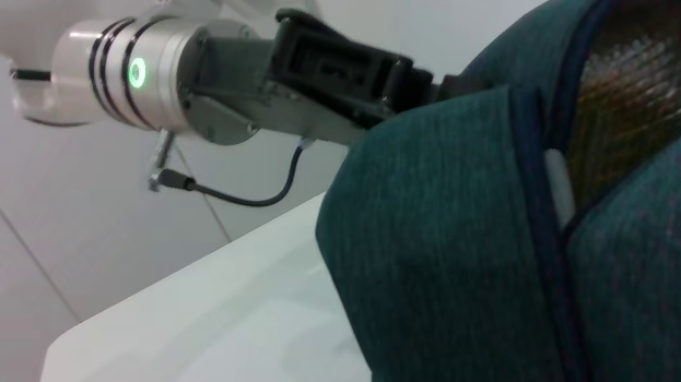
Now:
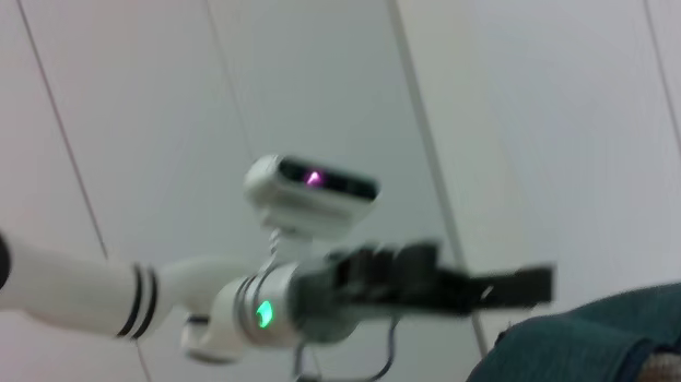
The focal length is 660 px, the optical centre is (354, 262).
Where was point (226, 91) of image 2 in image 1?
out of view
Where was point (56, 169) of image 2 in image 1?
out of view
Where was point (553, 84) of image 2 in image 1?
out of view
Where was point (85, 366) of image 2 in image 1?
out of view
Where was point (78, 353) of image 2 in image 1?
out of view
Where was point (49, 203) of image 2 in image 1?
out of view
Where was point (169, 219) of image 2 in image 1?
out of view
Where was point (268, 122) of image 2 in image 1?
out of view
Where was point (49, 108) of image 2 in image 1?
out of view
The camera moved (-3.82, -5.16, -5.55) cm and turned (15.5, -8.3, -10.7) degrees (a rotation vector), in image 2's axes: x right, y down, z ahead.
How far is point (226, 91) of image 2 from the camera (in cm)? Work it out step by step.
Same point in image 1: out of view, so can't triangulate
Depth by eye ≈ 151.1 cm
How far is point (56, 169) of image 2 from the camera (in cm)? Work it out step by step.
Same point in image 1: out of view, so can't triangulate
Depth by eye ≈ 150.7 cm
